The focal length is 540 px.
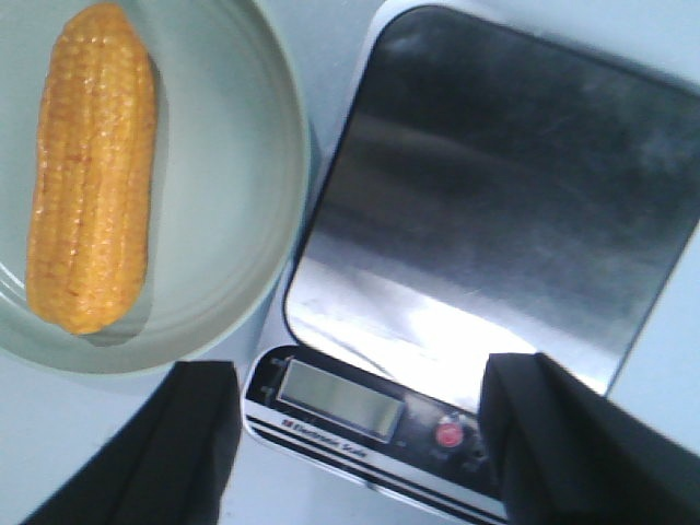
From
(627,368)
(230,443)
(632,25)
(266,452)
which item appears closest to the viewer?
(230,443)

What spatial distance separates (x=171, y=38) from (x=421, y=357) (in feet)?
0.58

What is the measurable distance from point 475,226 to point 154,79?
156mm

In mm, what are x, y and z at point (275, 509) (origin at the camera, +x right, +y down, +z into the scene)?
(-37, 134, 281)

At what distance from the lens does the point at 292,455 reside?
24.9 centimetres

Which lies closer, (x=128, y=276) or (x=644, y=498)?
(x=644, y=498)

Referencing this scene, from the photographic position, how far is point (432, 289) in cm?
21.5

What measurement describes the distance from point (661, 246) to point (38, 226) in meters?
0.24

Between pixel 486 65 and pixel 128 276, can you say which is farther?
pixel 128 276

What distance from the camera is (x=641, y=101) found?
0.20m

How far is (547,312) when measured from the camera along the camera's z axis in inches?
8.33

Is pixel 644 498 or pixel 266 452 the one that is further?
pixel 266 452

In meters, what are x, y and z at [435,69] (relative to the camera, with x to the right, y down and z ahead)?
(0.033, -0.067, 0.201)

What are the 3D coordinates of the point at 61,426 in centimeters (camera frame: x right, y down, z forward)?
(-15.0, 9.3, 28.6)

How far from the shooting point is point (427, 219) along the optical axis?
0.21 metres

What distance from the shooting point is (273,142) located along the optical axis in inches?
9.35

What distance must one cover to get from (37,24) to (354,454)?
24.1 centimetres

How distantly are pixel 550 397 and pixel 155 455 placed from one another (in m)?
0.07

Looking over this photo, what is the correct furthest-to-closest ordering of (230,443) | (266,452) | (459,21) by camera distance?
1. (266,452)
2. (459,21)
3. (230,443)

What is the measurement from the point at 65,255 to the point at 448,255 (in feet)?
0.51

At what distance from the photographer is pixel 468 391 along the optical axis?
22.1 cm

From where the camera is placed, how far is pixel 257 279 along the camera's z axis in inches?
9.31

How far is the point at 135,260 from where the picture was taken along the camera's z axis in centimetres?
23.7
